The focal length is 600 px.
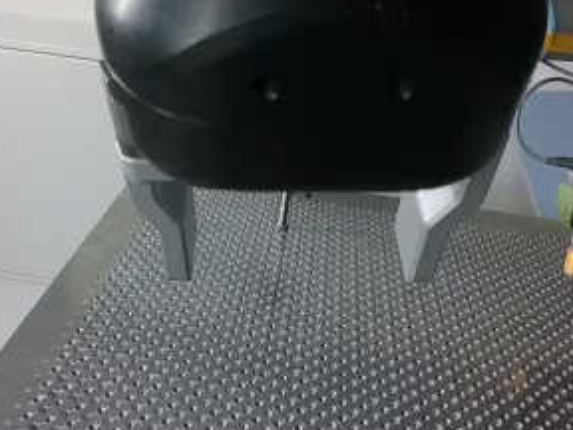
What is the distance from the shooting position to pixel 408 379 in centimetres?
63.1

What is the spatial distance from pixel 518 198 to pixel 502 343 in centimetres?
93.9

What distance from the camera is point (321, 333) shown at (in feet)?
2.217

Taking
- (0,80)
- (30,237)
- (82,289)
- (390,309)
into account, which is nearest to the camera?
(82,289)

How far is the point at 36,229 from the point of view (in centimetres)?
171.0

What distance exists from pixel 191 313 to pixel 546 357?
15.78 inches

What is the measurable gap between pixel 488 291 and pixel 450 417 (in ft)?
0.820

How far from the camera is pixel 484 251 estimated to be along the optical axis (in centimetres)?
88.9

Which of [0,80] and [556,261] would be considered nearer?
[556,261]

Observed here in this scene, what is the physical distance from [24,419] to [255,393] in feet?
0.691

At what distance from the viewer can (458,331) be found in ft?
2.341

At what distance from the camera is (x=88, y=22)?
5.359ft

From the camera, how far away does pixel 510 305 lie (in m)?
0.775

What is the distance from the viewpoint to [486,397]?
0.622 m

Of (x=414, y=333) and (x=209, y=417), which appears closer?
(x=209, y=417)

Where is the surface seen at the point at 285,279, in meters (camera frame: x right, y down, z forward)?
(-0.001, 0.082, 0.762)

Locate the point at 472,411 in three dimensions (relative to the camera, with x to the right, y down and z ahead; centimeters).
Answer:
(18.3, 19.3, 60.2)

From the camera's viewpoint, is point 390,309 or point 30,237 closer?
point 390,309

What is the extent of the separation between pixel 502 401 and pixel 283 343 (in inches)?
9.03

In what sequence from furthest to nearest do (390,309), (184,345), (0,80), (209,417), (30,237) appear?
(30,237), (0,80), (390,309), (184,345), (209,417)

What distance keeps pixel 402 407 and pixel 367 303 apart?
6.53 inches

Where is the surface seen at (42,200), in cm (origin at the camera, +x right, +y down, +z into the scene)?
(-67.8, -4.2, 165.6)

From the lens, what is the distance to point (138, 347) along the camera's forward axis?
61.6cm
